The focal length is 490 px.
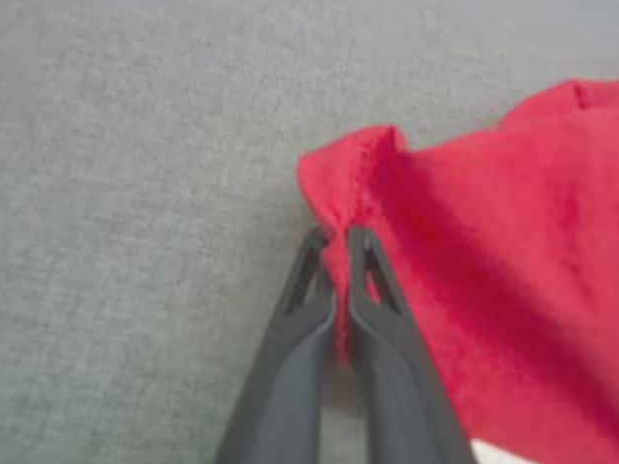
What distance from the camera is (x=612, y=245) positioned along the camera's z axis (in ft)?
0.379

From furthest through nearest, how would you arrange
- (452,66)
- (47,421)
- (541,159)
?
1. (452,66)
2. (541,159)
3. (47,421)

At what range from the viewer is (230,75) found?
17.2 cm

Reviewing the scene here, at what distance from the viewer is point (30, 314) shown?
115 millimetres

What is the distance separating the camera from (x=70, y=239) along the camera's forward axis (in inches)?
4.99

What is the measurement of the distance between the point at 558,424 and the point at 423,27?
0.182 metres

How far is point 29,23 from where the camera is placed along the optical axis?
0.167 meters

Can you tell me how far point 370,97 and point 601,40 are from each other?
0.589 feet

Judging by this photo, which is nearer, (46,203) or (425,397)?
(425,397)

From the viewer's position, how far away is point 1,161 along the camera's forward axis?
0.443 feet

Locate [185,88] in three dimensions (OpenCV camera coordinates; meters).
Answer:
(-0.041, -0.048, 0.164)

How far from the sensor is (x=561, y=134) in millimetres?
131

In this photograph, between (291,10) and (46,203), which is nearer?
(46,203)

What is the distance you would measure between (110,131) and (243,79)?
0.162ft

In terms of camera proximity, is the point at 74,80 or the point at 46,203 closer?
the point at 46,203

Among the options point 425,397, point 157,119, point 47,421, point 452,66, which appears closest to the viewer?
point 425,397

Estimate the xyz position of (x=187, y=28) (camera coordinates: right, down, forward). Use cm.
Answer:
(-4.6, -7.7, 18.3)

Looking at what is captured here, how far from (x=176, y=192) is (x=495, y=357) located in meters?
0.095

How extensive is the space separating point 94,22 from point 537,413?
185mm

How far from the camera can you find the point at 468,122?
183 mm

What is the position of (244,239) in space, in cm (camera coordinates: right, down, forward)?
(-1.8, 0.2, 13.6)

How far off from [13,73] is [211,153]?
6.6 centimetres

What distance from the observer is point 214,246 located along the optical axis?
0.435 ft
